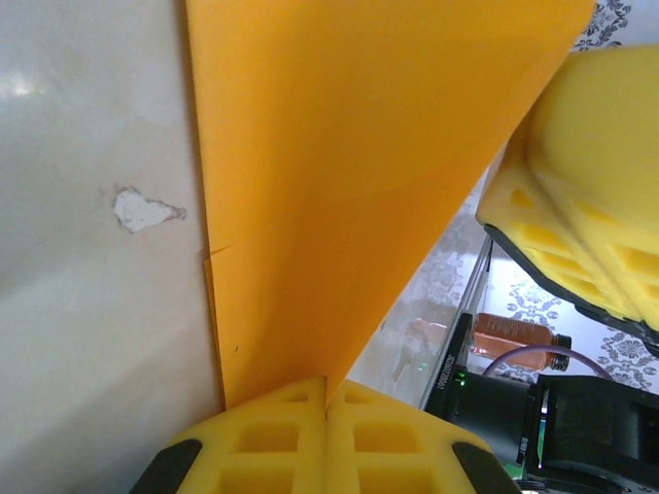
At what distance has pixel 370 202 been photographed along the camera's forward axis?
0.201 ft

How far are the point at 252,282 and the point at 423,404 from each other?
27.0 centimetres

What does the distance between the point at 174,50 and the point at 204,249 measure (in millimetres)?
30

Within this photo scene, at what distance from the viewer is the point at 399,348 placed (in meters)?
0.196

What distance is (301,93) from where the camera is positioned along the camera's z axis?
56mm

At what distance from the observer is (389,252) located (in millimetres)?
64

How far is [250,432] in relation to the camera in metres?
0.071

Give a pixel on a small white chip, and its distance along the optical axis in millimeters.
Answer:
(145, 211), 55 millimeters

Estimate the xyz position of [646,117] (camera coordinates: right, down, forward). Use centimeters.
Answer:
(3.9, -1.6, 4.9)

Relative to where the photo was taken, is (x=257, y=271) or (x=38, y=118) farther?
(x=257, y=271)

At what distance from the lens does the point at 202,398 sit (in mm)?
72

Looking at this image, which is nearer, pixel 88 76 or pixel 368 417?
pixel 88 76

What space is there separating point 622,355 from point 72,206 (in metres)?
0.715

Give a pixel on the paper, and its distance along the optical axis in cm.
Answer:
[360,185], 6.0 cm

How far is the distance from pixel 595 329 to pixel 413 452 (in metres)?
0.640

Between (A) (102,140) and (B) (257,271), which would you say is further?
(B) (257,271)

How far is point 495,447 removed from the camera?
30.6cm

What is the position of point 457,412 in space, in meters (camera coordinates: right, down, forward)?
(0.108, 0.129, 0.321)

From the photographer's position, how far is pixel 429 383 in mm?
305
